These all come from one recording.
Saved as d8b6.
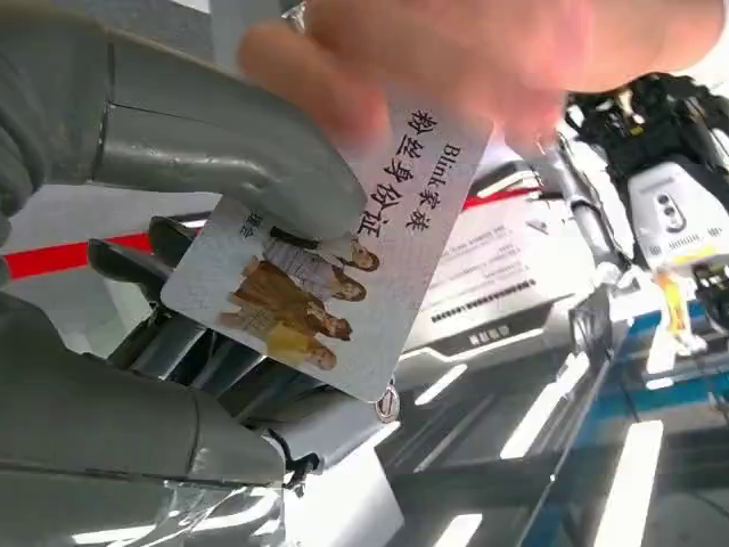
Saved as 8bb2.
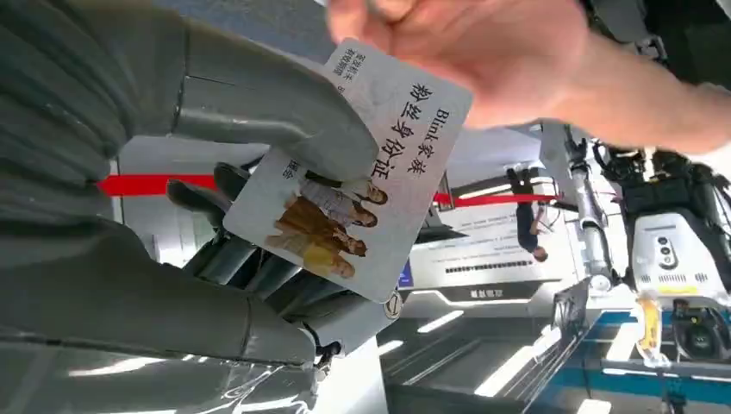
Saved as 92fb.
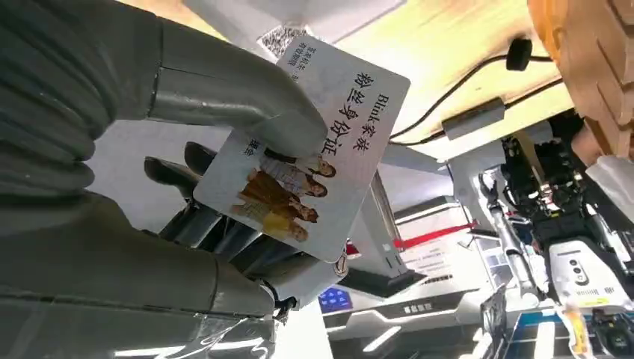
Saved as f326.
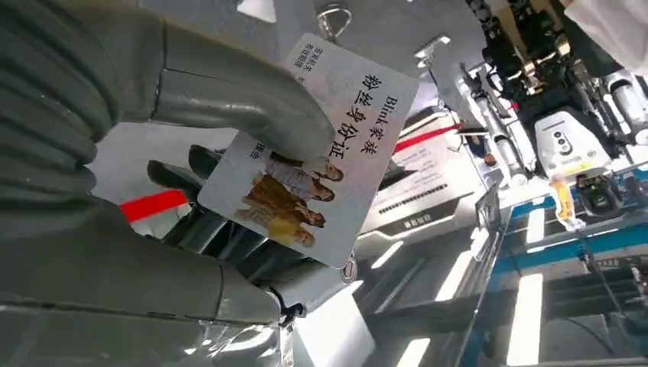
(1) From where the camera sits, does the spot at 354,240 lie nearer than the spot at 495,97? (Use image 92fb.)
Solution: Nope
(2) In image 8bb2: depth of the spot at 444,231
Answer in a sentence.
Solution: That's 4 feet.
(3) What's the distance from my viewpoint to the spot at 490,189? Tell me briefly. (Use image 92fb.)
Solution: Looks like 7 feet.
